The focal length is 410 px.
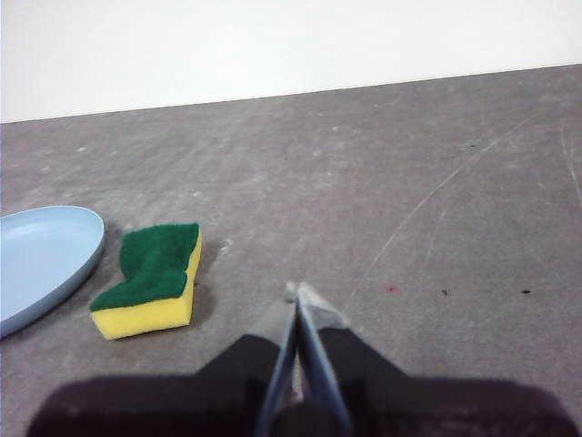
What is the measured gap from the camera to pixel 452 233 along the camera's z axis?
347 mm

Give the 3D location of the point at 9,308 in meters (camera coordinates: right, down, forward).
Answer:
(-0.243, 0.077, 0.346)

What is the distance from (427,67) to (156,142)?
473mm

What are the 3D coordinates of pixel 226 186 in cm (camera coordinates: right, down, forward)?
(-8.5, -3.7, 48.9)

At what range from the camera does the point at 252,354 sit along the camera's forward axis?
86 millimetres

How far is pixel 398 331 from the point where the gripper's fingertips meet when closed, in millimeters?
160

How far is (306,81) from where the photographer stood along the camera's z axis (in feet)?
2.490

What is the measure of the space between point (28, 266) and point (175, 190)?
0.171 m

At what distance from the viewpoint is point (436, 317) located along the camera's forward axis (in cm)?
27.6

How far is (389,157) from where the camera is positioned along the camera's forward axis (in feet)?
1.587

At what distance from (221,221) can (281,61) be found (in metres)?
0.435

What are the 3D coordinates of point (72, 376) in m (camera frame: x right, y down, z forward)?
(-0.154, 0.108, 0.280)

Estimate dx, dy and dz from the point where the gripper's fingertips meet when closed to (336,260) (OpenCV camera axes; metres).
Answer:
(0.032, 0.010, 0.207)

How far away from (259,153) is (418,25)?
354 mm

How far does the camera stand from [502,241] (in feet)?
1.080

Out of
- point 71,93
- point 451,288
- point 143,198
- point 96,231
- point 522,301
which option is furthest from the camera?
point 71,93

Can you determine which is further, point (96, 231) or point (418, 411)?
point (96, 231)

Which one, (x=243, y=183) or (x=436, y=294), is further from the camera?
(x=243, y=183)

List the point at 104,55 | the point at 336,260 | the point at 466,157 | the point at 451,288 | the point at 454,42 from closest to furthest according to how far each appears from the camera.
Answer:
the point at 451,288 → the point at 336,260 → the point at 466,157 → the point at 454,42 → the point at 104,55

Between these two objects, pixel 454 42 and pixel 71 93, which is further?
pixel 71 93

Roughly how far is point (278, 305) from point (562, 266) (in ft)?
0.883

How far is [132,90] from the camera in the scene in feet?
2.721

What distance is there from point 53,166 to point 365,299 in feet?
1.837

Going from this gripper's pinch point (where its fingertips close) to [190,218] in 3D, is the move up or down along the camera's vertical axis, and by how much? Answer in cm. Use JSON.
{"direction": "up", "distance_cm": 2.4}

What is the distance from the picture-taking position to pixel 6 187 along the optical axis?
59.3 centimetres

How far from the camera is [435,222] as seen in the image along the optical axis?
36.3 centimetres

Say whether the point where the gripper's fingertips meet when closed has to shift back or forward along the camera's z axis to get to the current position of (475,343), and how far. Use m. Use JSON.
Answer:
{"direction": "forward", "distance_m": 0.121}
